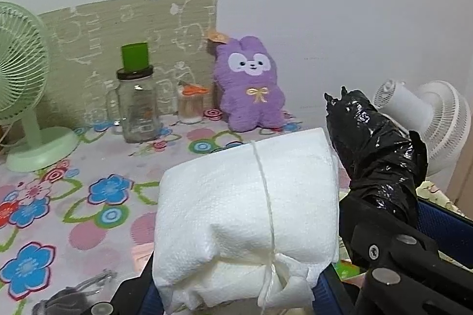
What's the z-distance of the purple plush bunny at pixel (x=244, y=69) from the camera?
58.2 cm
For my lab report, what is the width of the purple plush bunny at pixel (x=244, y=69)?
11.7 cm
